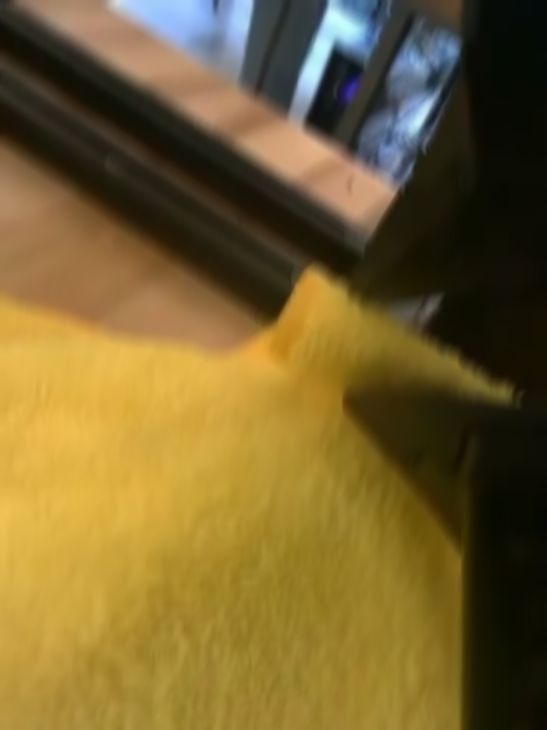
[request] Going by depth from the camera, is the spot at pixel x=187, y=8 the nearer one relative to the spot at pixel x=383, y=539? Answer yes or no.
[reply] No.
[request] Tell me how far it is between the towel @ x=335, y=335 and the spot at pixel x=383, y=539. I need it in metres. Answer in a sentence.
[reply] As the crow flies, the towel @ x=335, y=335 to the spot at pixel x=383, y=539 is 0.046 m.
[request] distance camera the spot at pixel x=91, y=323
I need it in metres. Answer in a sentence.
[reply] Along the camera's viewing axis, the spot at pixel x=91, y=323 is 0.173 m out.
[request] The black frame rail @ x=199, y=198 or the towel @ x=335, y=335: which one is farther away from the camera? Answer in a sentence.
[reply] Depth comparison of the black frame rail @ x=199, y=198 and the towel @ x=335, y=335: the farther is the black frame rail.
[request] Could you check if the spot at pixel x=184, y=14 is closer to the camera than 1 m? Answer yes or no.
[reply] No.
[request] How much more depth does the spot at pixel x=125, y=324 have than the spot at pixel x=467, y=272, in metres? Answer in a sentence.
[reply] How much farther the spot at pixel x=125, y=324 is than the spot at pixel x=467, y=272 from the camera: 0.092 m.
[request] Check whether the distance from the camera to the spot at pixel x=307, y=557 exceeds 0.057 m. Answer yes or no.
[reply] Yes.
